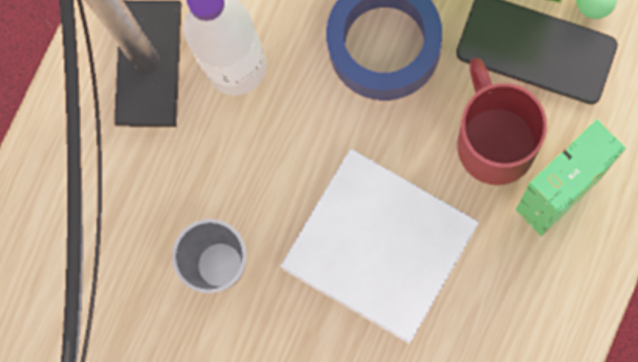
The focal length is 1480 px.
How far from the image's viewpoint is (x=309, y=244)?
4.461ft

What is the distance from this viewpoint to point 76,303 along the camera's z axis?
43.91 inches

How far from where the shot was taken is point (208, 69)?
1331mm

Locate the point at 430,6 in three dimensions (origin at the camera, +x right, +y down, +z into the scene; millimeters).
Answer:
(105, -163, 1379)

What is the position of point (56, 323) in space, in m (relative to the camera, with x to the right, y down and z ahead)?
(-0.246, 0.134, 1.400)

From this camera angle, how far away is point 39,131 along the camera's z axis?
56.31 inches

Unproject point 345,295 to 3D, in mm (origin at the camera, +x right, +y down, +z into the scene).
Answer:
(24, 105, 1350)

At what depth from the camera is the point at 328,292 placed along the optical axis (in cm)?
135.2

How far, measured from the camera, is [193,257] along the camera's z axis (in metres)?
1.375

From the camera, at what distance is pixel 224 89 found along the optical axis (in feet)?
4.606

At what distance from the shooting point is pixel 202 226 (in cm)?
133.0

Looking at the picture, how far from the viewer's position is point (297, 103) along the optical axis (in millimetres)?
1420
